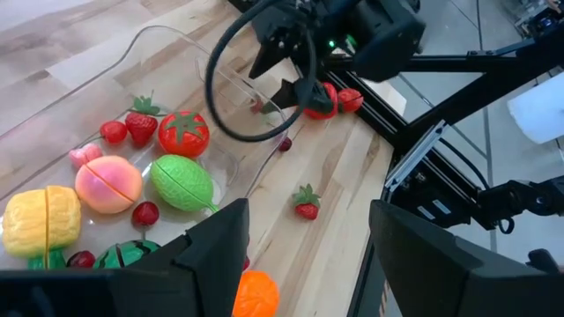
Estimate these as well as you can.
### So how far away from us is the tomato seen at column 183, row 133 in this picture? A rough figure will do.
30 cm

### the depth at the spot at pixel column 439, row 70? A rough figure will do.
45 cm

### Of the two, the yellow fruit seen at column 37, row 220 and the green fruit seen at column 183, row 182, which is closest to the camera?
the yellow fruit

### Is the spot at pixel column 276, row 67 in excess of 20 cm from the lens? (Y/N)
Y

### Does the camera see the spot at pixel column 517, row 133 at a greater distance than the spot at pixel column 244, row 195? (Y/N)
Y

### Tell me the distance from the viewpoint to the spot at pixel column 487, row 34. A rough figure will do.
403 cm

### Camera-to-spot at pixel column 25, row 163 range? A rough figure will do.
26 cm

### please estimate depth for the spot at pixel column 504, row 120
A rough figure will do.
372 cm

